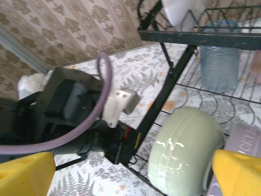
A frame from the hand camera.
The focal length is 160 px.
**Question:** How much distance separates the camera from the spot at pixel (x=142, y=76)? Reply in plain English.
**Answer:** The depth is 54.5 centimetres.

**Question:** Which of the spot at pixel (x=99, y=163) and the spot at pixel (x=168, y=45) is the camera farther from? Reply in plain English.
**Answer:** The spot at pixel (x=168, y=45) sits farther back.

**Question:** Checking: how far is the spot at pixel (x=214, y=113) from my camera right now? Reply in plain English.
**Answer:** That's 37.8 centimetres.

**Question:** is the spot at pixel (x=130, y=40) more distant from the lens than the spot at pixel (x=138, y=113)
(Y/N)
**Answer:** Y.

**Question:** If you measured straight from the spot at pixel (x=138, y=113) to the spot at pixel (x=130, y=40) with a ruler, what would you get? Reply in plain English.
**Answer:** They're about 34.0 centimetres apart.

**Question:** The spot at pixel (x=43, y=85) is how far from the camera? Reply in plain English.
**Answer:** Roughly 66.3 centimetres from the viewpoint.

